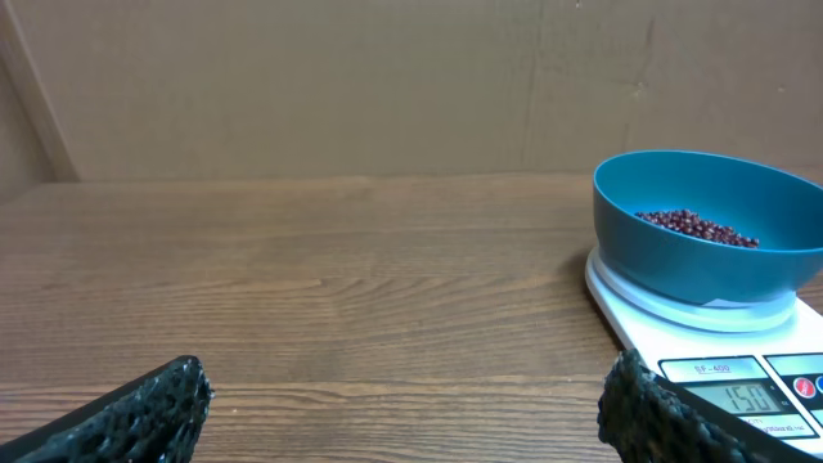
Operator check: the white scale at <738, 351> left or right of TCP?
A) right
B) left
A)
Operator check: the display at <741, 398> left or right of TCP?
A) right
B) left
A)
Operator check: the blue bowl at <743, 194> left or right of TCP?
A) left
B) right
B)
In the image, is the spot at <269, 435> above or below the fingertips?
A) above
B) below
B)
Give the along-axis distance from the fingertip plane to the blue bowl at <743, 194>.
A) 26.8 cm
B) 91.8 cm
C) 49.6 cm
A)
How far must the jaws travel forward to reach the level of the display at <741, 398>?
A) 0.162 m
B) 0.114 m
B)
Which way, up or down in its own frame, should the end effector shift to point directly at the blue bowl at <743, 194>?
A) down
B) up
A)
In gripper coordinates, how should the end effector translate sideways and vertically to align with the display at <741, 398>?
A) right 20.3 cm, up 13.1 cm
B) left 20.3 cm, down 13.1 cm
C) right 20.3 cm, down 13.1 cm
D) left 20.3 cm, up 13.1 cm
C)
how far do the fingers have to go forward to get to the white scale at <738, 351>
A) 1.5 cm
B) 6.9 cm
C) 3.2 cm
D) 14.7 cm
D)
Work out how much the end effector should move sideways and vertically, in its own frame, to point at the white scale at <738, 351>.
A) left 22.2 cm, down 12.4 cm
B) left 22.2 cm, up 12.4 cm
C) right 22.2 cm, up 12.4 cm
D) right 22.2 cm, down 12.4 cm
D)
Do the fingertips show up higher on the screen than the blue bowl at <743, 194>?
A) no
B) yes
A)
